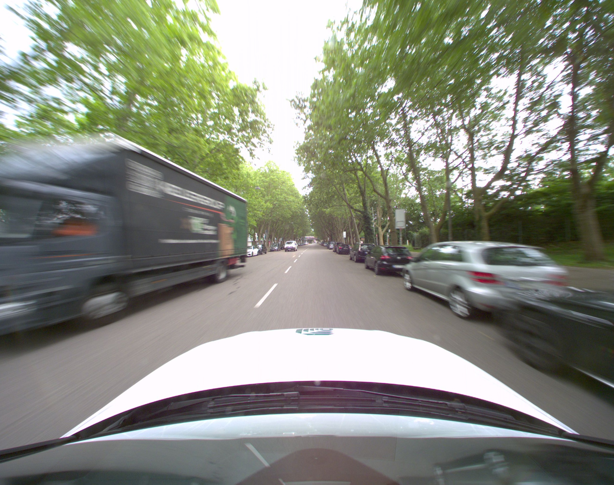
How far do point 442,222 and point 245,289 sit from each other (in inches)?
961

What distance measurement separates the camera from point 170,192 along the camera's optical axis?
628 cm

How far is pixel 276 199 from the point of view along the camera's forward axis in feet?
143

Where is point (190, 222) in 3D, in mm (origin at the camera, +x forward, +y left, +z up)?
(7108, 3744, 575)

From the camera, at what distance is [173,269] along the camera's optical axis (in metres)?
6.75

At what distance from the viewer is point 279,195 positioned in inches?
1682

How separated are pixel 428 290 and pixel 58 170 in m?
8.82

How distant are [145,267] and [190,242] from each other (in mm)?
1837

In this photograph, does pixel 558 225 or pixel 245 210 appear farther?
pixel 558 225

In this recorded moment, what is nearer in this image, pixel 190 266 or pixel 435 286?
pixel 435 286

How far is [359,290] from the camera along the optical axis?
719cm

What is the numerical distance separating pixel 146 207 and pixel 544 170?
96.6 feet

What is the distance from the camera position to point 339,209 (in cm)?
4016

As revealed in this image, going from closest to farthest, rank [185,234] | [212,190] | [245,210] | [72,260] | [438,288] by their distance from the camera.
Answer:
[72,260] < [438,288] < [185,234] < [212,190] < [245,210]

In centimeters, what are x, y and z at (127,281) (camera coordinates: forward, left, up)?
(497, 399, -86)

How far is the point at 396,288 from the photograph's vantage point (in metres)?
7.66

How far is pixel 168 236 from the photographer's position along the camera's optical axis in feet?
20.1

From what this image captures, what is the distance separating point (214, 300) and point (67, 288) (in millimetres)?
2892

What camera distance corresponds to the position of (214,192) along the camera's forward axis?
875 centimetres

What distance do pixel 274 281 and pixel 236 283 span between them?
57.3 inches

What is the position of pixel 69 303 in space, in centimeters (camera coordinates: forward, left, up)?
(397, 418, -106)

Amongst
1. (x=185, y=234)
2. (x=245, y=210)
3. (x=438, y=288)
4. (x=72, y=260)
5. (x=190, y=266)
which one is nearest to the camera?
(x=72, y=260)

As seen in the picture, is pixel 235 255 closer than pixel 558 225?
Yes
